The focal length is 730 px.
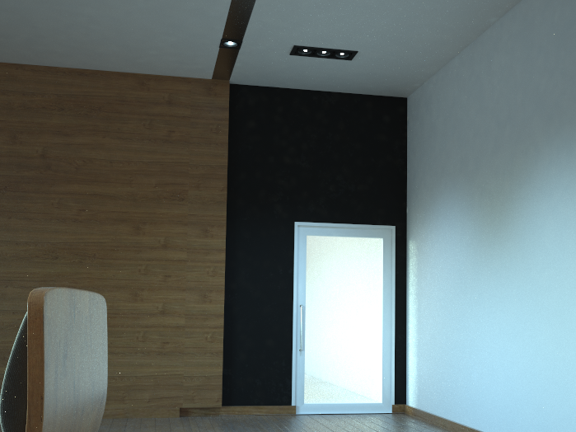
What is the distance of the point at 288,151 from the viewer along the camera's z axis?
8421 mm

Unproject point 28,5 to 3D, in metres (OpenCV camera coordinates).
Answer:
(-2.22, -1.80, 6.43)

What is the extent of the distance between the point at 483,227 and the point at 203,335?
3221 millimetres

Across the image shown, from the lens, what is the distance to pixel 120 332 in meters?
7.73

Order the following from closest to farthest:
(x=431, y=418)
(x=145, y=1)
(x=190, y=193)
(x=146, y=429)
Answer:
(x=145, y=1) → (x=146, y=429) → (x=431, y=418) → (x=190, y=193)

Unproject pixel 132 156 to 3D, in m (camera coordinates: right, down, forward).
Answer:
(-1.68, -0.64, 7.99)

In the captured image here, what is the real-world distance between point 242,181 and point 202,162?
51 centimetres

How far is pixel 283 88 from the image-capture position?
8.51m

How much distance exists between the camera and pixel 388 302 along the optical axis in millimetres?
8400

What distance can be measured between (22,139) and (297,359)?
3.78 meters

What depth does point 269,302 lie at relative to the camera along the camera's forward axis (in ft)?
26.7

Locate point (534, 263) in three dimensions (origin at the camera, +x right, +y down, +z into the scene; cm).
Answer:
(192, 37, 562)

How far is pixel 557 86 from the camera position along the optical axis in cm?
545

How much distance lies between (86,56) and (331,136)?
2811 mm

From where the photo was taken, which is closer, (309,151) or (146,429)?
(146,429)

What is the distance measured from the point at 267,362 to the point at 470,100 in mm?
3537

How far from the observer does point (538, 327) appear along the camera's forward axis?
18.1 feet

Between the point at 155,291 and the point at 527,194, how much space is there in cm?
404

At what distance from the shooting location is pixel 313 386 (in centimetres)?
814

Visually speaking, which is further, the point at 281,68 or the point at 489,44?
the point at 281,68

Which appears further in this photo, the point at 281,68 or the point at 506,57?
the point at 281,68

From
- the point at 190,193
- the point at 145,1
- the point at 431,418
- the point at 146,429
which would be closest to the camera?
the point at 145,1

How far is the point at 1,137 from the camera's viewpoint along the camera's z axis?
7.78 meters
